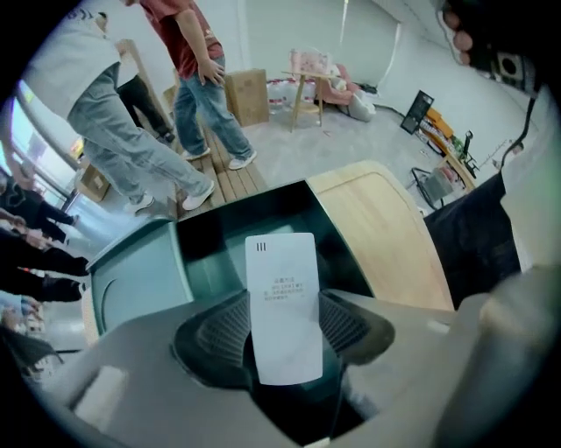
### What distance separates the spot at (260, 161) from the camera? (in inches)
47.4 in

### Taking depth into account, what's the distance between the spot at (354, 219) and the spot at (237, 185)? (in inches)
34.5 in

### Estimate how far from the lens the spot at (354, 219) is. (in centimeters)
38.3 cm

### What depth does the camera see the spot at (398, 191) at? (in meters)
0.423 m

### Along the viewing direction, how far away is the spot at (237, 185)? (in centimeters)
98.1 cm

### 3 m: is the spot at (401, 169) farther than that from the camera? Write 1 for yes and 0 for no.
0

